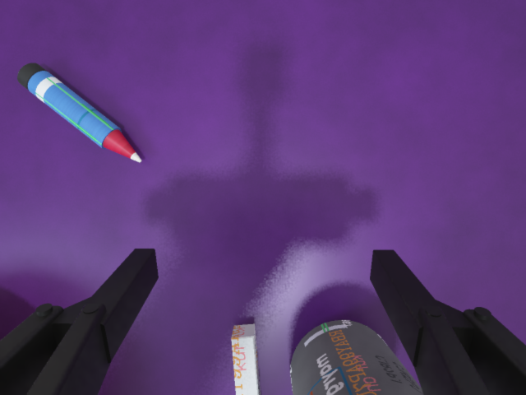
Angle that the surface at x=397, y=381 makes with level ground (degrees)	90°
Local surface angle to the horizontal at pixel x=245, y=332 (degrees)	89°
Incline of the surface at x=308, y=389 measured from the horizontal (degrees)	90°
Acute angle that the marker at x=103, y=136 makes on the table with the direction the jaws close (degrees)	38°
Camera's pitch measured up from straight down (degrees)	1°
